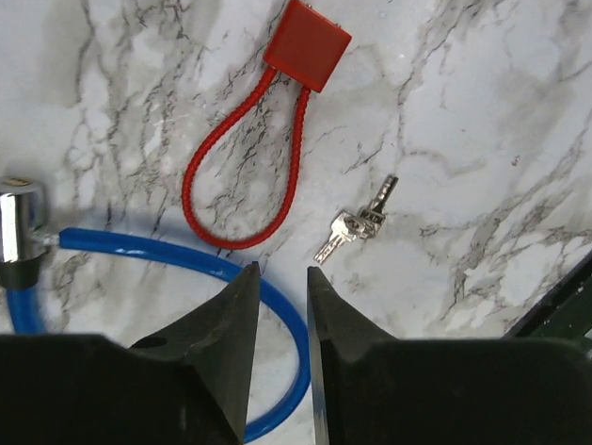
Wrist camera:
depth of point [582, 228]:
26.3 centimetres
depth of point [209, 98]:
19.6 centimetres
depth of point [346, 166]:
22.2 centimetres
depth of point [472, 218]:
24.8 centimetres
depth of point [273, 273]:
24.6 centimetres
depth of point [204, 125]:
20.2 centimetres
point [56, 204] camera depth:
20.9 centimetres
